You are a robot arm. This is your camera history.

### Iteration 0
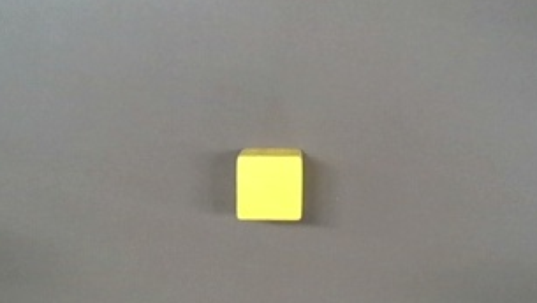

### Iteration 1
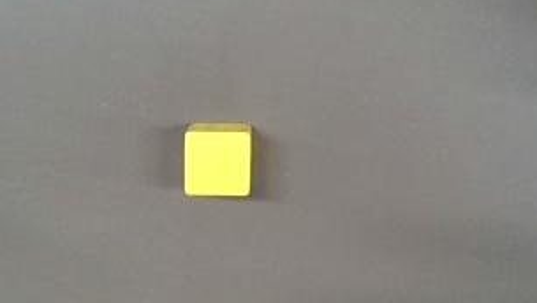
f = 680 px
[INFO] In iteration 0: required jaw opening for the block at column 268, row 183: 5.2 cm
